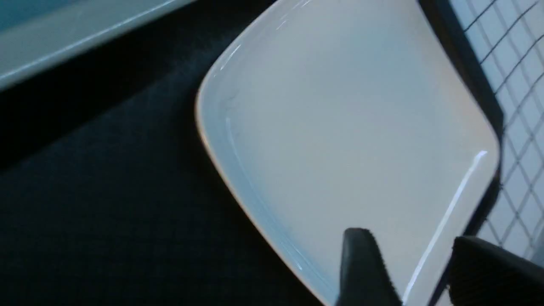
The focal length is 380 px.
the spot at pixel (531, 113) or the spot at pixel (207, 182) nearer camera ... the spot at pixel (207, 182)
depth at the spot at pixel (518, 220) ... 41.9cm
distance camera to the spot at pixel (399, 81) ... 32.0cm
